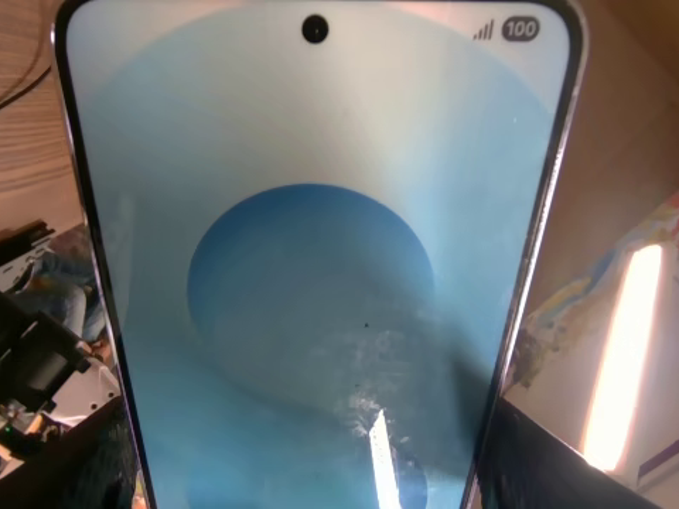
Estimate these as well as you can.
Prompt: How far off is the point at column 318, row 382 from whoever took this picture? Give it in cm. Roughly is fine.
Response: about 8 cm

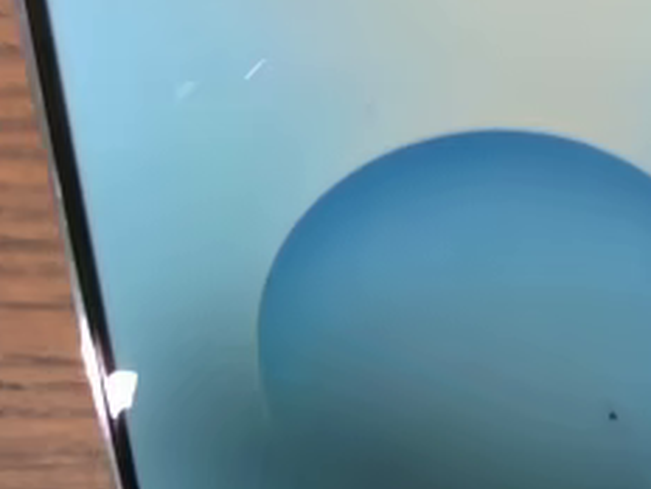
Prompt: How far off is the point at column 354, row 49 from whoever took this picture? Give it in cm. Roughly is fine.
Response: about 6 cm

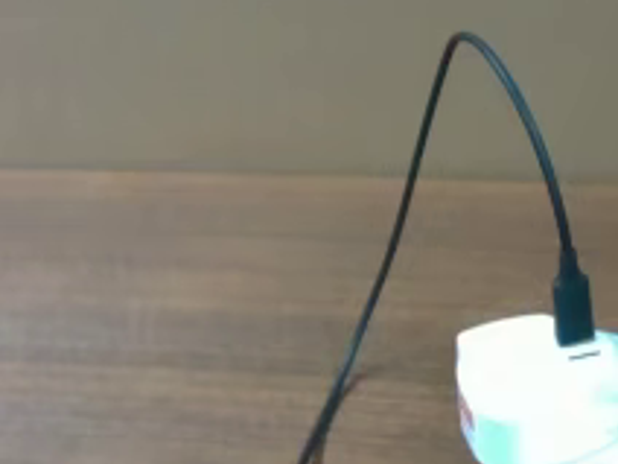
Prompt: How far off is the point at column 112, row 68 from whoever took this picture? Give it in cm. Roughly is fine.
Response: about 71 cm

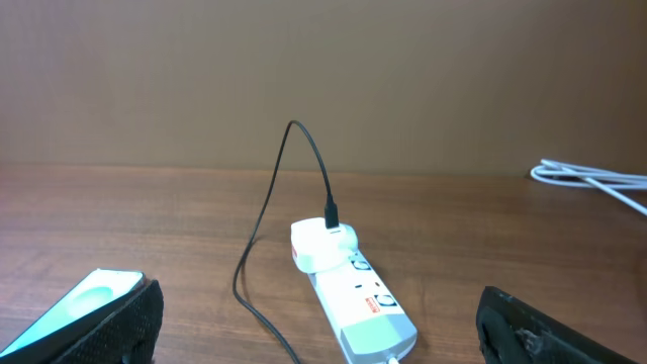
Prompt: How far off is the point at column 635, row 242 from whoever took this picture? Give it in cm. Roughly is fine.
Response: about 43 cm

